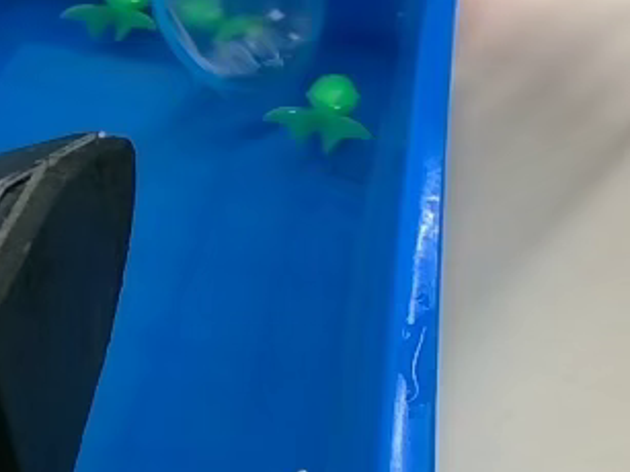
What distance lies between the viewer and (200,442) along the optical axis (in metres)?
0.215

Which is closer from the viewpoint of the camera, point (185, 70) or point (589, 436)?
point (589, 436)

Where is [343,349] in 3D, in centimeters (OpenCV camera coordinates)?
(0.8, 3.3, 23.5)

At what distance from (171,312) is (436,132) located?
9.4cm

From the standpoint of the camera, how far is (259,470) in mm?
211

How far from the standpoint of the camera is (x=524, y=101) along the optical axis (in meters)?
0.361

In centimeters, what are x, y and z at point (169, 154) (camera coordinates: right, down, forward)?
(-5.1, -2.9, 28.8)

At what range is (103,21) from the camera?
0.333 meters

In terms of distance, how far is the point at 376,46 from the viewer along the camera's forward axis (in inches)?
13.09

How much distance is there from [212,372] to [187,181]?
7.7 centimetres

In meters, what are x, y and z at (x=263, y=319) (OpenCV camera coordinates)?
(-0.015, 0.024, 0.242)

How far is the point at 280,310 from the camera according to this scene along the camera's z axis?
0.245 metres

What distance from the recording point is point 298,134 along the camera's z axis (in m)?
0.298

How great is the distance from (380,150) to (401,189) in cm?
9.7

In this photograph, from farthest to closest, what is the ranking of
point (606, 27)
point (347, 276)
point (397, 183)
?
point (606, 27) → point (347, 276) → point (397, 183)

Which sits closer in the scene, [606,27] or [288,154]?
[288,154]

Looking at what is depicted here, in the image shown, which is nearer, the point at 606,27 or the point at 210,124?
the point at 210,124

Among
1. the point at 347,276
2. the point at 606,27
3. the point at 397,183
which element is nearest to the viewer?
the point at 397,183

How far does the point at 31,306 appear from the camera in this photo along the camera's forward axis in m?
0.066

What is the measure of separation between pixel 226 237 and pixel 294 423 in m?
0.070

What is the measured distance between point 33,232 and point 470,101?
0.306 meters

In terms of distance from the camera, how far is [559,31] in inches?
16.13

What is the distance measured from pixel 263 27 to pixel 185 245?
101 millimetres
